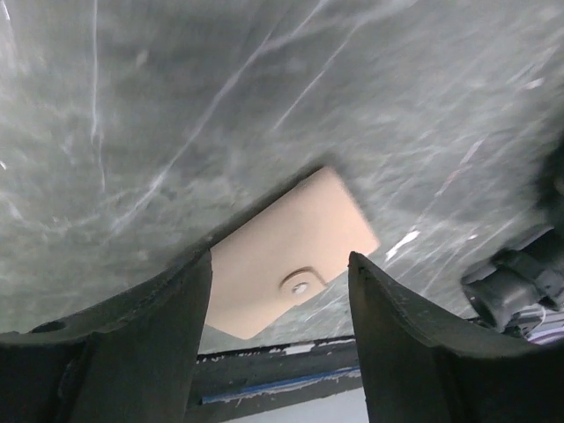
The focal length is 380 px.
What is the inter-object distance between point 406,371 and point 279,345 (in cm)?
26.6

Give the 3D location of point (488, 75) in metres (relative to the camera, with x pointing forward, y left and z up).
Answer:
(0.200, -0.111, 0.073)

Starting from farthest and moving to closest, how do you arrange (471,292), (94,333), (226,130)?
(471,292) → (226,130) → (94,333)

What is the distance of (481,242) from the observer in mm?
336

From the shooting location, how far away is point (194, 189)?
18.0 centimetres

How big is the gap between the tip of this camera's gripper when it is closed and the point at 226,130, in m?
0.06

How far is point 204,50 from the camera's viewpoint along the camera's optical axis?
13.9cm

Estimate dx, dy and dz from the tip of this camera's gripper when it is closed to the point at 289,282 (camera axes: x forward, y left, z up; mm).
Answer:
(65, -6, -22)

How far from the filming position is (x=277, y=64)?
0.502 ft

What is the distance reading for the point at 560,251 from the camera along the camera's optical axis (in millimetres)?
339

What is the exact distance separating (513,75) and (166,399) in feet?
0.75

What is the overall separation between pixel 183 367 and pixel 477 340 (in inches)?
3.24

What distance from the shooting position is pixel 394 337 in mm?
79

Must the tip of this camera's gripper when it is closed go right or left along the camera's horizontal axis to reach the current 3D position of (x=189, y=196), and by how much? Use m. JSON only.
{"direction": "left", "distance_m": 0.042}

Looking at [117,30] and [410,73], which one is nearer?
[117,30]

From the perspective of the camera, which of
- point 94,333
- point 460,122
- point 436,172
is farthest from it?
point 436,172

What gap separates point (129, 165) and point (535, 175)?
0.29 metres

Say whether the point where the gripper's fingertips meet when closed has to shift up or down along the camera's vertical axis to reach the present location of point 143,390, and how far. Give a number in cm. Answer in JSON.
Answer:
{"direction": "down", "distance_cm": 2.1}

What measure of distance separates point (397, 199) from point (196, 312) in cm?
16.2

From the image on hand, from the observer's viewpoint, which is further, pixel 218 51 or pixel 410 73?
pixel 410 73

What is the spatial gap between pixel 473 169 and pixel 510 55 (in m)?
0.08

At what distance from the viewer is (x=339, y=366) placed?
40.3cm

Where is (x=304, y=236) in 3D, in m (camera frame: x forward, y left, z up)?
(0.201, -0.012, -0.013)

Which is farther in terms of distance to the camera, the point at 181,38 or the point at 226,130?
the point at 226,130

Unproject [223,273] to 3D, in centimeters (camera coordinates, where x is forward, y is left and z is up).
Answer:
(20.3, 3.1, -3.3)

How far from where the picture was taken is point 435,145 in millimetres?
222

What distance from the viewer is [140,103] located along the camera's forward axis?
0.472 ft
